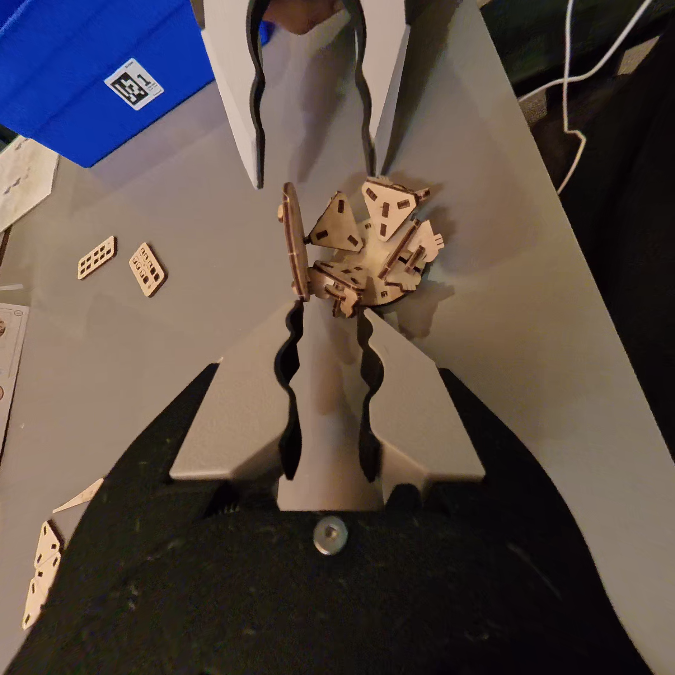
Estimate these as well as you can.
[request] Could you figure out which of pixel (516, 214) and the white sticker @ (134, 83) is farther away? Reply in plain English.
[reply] The white sticker @ (134, 83) is farther.
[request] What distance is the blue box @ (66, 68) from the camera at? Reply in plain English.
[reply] It's 0.247m away.
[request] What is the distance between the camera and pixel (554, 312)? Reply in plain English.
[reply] About 0.122m from the camera.
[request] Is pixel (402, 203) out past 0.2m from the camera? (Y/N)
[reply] N
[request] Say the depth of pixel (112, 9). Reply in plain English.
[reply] Pixel (112, 9) sits about 0.218m away.
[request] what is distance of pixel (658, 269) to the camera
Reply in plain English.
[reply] Estimated at 0.112m.
